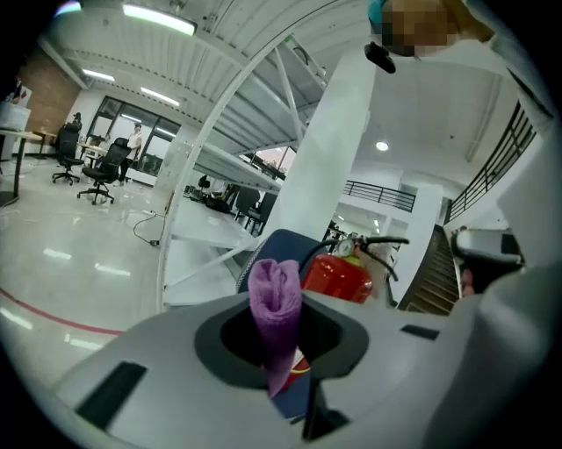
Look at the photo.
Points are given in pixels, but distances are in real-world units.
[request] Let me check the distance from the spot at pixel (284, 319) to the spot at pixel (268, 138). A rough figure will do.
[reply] About 128 cm.
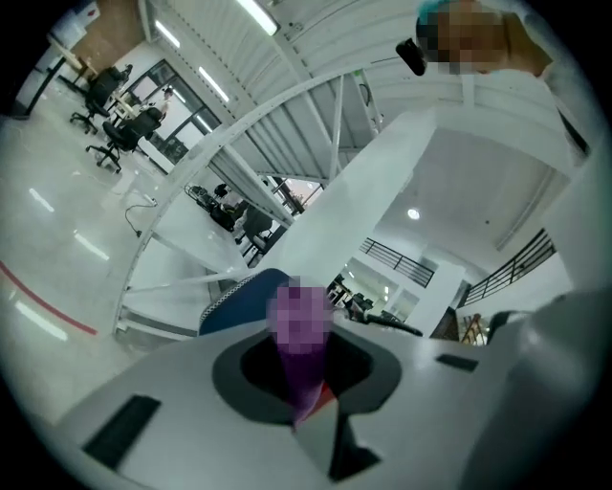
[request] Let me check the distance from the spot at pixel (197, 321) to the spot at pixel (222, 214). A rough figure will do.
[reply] About 94 cm.
